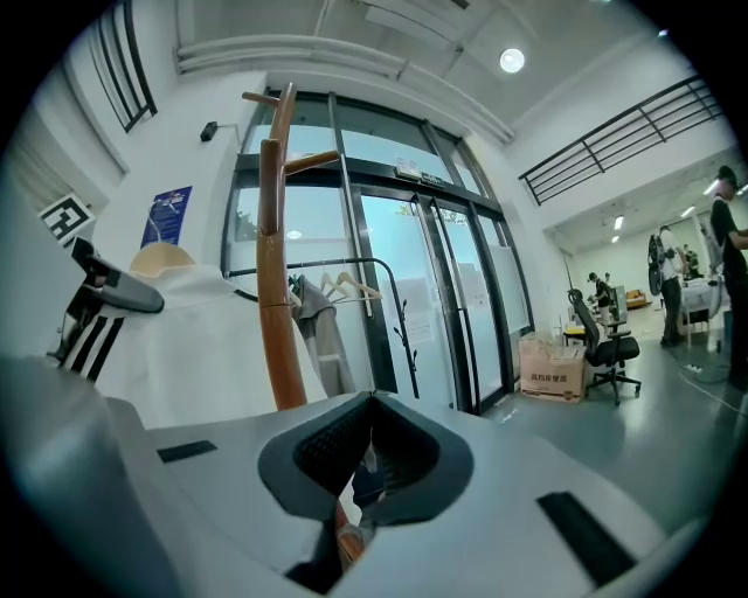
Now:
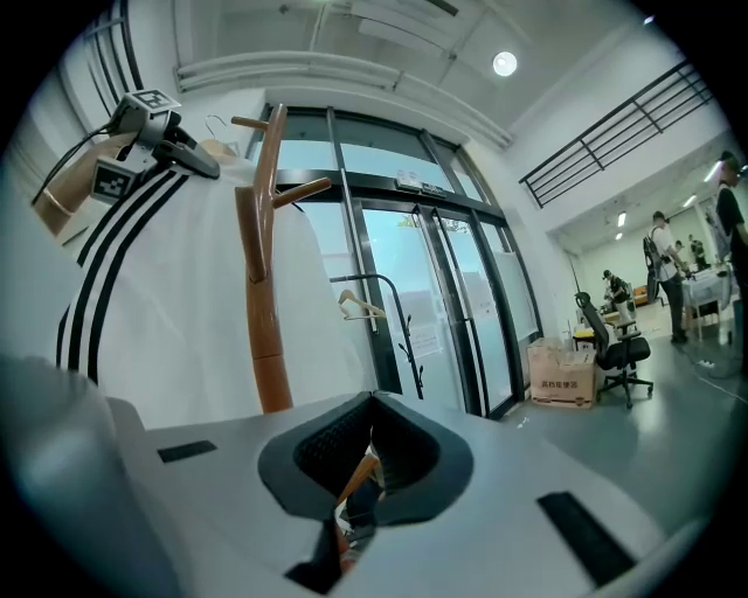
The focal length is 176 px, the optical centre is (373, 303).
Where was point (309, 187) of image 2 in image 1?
[320, 157]
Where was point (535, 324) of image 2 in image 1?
[527, 318]
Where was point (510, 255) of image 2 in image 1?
[505, 249]
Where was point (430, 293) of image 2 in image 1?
[426, 282]
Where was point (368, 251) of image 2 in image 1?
[366, 238]
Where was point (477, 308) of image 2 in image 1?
[471, 299]
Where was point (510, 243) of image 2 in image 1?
[506, 237]
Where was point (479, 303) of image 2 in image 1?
[473, 294]
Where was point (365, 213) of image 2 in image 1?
[363, 199]
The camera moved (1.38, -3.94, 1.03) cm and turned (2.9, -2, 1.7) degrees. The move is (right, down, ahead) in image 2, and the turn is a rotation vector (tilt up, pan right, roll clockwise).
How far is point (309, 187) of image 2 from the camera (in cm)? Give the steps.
Same point in image 1: (320, 157)
Lens distortion: too large to triangulate
Estimated depth ~ 21.6 cm
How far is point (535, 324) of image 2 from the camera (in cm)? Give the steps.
Same point in image 1: (527, 318)
Lens distortion: too large to triangulate
Estimated depth ~ 208.5 cm
